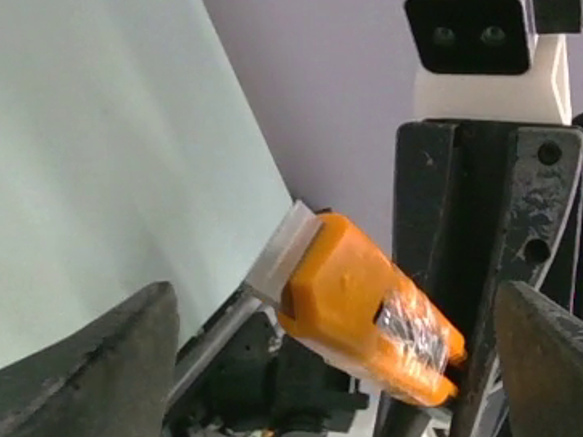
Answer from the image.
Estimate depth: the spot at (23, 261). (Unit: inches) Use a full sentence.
The camera is separated from the spot at (23, 261) by 20.2 in.

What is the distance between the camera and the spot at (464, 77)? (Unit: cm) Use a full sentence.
Along the camera's viewing axis, the spot at (464, 77) is 25.5 cm out.

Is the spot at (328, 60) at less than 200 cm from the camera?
Yes

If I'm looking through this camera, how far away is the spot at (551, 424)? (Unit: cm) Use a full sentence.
The spot at (551, 424) is at a depth of 10.5 cm.

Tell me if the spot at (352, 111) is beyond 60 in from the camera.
No

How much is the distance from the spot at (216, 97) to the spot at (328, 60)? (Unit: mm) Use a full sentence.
The segment joining the spot at (216, 97) and the spot at (328, 60) has a length of 137 mm.

